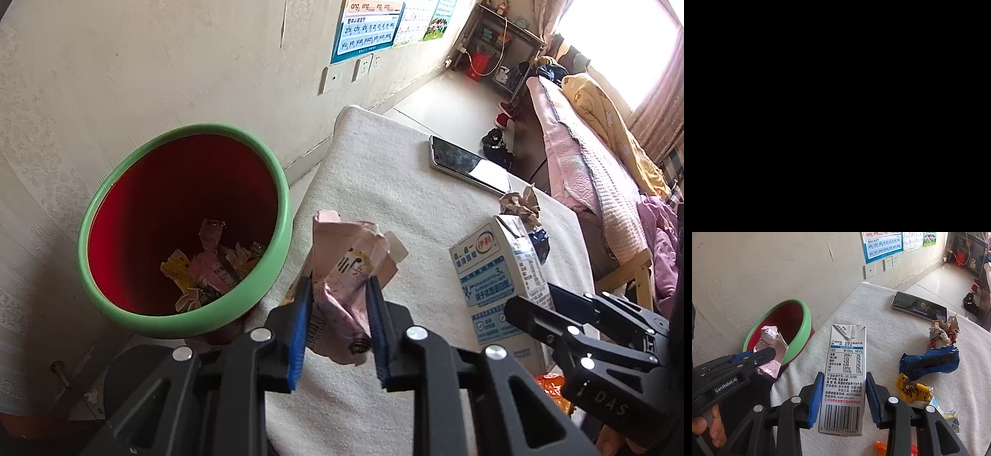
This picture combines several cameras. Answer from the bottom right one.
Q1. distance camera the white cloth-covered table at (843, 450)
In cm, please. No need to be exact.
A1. Close to 17cm.

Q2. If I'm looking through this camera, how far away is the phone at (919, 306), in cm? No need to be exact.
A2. Approximately 29cm.

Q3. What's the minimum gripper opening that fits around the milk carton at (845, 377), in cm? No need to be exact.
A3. About 4cm, judging by the image.

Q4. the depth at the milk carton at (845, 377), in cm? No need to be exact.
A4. That's 11cm.

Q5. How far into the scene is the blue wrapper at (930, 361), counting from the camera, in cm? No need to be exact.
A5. It's 18cm away.

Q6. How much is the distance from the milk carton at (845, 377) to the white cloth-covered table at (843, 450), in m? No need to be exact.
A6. Just about 0.16m.

